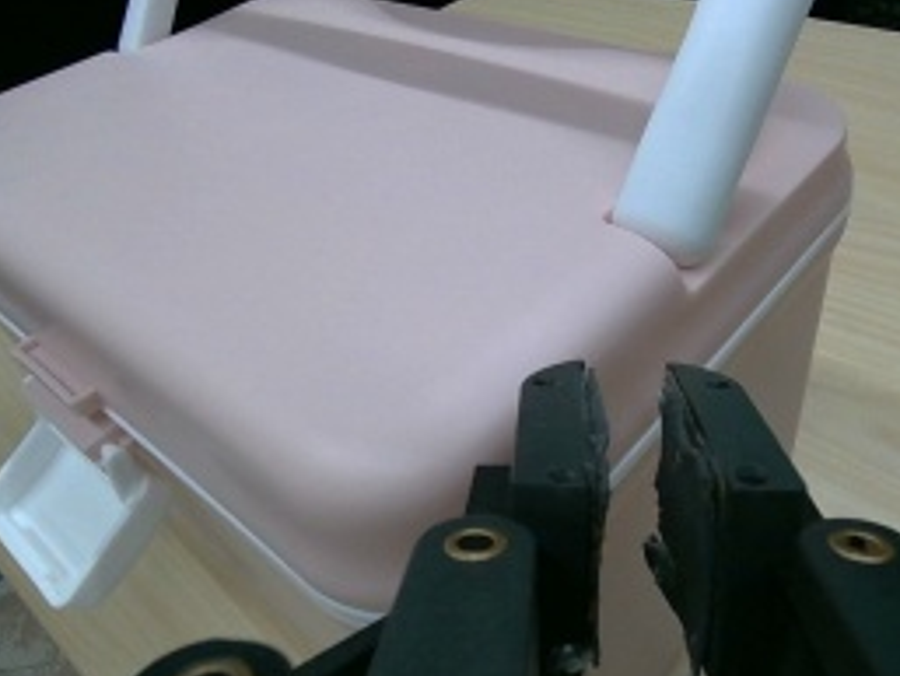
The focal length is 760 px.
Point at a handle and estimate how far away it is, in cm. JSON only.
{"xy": [723, 99], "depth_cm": 12.6}
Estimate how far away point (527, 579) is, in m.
0.066
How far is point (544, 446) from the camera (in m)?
0.080
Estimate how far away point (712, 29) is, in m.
0.124
